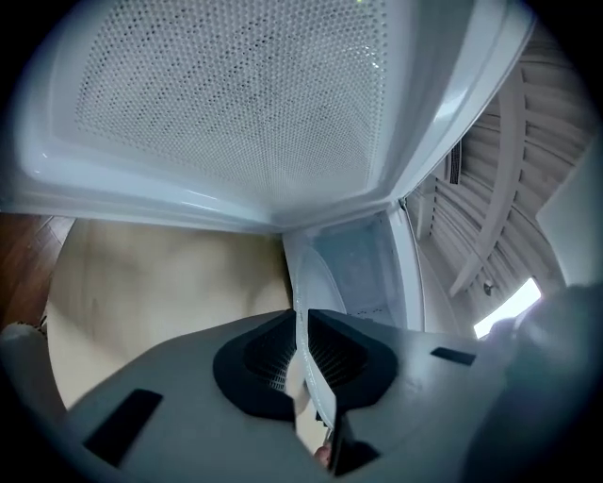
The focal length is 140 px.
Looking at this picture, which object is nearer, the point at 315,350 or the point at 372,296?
the point at 315,350

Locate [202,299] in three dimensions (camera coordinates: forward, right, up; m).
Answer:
(0.127, -0.107, -0.062)

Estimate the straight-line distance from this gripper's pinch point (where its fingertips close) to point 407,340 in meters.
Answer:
0.073

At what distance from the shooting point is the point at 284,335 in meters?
0.086

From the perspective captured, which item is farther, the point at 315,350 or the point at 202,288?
the point at 202,288

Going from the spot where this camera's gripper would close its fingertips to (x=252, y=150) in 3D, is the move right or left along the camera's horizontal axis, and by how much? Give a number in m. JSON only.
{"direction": "left", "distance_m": 0.039}

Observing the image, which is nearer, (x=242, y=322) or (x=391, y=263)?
(x=242, y=322)

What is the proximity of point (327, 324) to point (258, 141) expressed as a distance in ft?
0.391

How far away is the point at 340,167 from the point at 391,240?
17.4 centimetres

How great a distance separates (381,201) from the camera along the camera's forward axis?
0.195m

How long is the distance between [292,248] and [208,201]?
19.0cm

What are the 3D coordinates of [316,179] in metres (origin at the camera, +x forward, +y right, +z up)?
(0.131, 0.013, 0.060)

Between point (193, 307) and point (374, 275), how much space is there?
47.9 cm

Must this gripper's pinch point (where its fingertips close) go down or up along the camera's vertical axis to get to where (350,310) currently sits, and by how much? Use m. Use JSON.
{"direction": "down", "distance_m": 0.177}

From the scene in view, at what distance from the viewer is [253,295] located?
0.656ft

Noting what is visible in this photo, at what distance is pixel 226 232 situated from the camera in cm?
18.1

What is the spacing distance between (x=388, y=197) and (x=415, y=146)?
0.115 meters

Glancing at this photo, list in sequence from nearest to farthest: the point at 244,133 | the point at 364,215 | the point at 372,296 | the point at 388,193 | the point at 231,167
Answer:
1. the point at 244,133
2. the point at 231,167
3. the point at 388,193
4. the point at 364,215
5. the point at 372,296

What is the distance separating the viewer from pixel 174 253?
4.39 inches

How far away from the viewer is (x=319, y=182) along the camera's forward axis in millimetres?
137

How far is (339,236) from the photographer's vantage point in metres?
0.476

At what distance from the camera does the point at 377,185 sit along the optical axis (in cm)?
15.8

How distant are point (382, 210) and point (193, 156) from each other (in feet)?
0.853

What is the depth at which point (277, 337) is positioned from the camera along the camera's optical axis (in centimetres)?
7.9

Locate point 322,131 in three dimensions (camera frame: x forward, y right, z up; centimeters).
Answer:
(7.6, 1.3, 7.0)

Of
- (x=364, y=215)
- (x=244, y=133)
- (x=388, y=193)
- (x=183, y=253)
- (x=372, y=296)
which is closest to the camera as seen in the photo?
(x=244, y=133)

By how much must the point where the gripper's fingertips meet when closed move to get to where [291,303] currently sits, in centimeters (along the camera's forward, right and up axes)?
(17.9, -3.0, -7.8)
